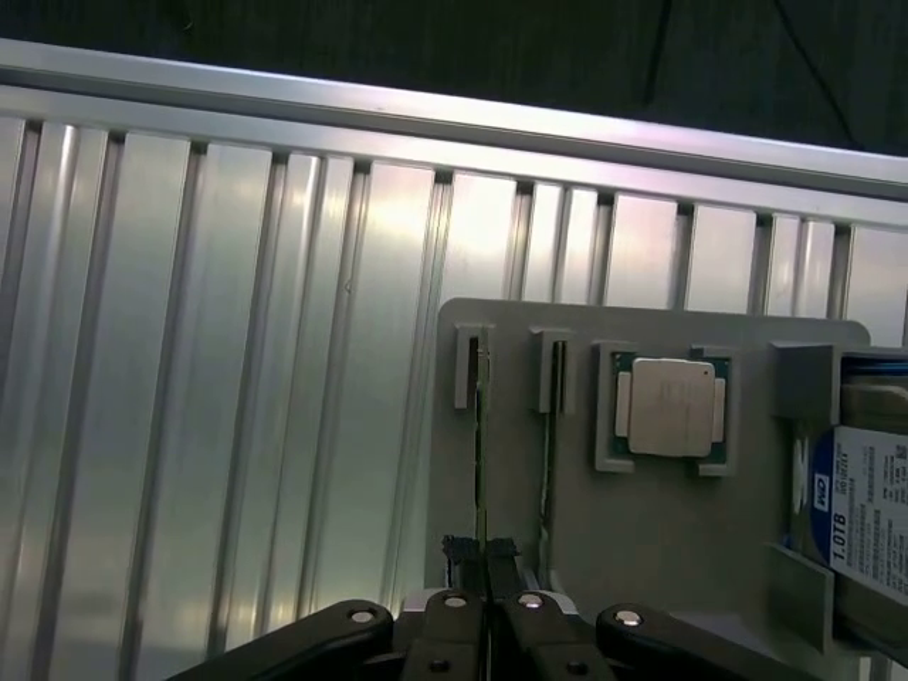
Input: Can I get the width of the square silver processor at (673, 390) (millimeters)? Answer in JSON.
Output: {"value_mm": 38}
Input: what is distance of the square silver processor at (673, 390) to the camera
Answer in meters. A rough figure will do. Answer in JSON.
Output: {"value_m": 0.25}
